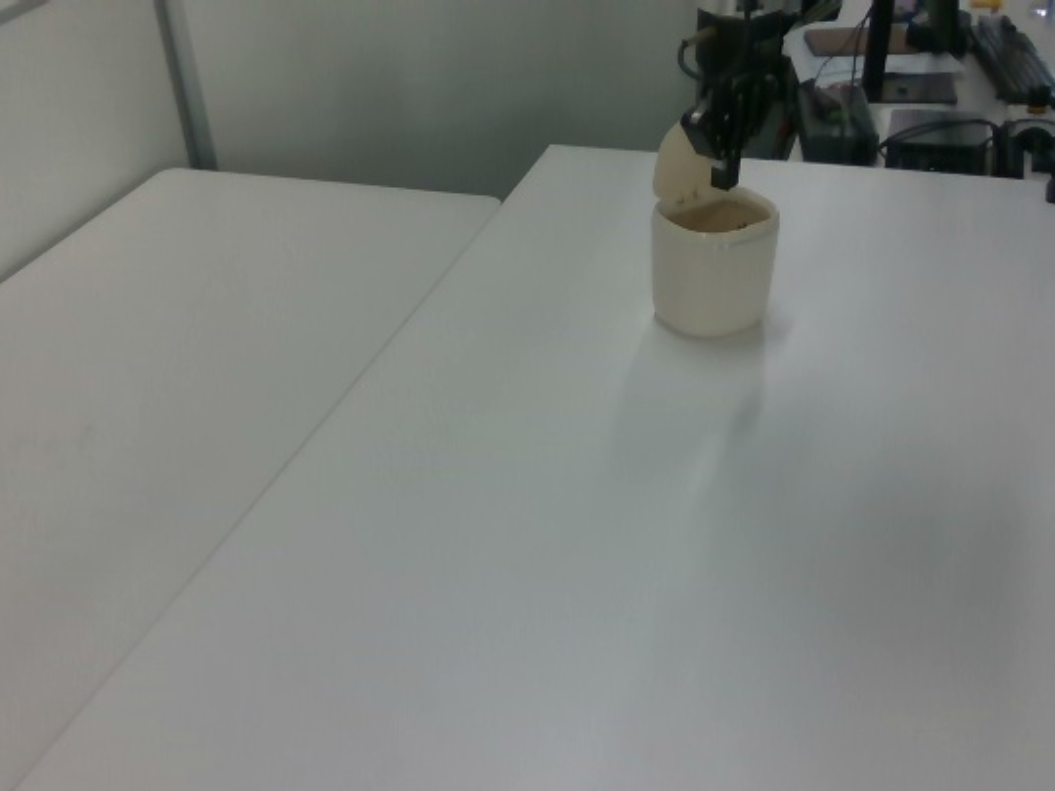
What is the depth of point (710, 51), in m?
1.070
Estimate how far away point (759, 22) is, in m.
1.046
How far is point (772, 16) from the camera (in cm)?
105.4
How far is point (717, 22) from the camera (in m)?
1.066
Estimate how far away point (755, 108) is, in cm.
112.8
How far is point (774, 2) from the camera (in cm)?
102.6
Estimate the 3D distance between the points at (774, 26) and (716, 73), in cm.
6.2
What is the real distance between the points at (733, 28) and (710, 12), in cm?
3.8
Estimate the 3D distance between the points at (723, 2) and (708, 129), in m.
0.112
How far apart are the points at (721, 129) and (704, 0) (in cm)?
12.8
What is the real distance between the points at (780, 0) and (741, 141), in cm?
14.9
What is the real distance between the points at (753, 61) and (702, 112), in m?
0.061
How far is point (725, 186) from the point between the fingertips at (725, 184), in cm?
1.3
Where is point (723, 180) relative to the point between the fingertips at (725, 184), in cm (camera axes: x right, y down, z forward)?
-0.6, 0.1, -1.8
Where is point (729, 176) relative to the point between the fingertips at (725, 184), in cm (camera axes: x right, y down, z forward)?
-0.1, -0.3, -2.1
